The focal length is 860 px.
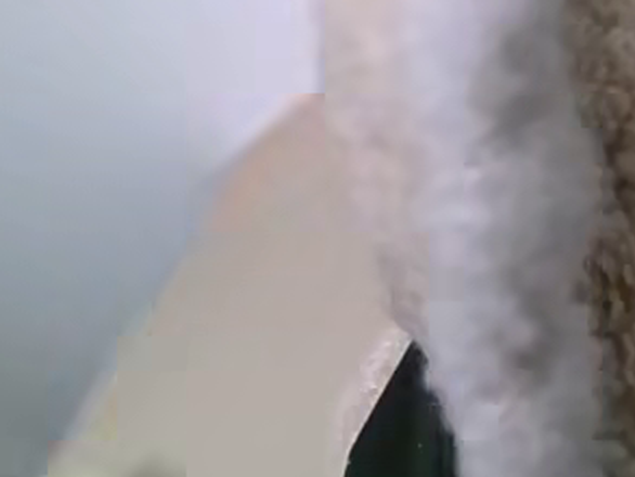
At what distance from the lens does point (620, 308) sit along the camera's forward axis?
6.0 cm

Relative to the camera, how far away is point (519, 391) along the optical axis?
0.059 m

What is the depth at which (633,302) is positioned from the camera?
6.0cm

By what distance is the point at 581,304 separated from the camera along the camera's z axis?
5.8 centimetres

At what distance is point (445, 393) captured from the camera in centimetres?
6.3

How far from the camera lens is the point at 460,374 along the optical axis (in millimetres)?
61

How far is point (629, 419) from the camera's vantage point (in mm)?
60
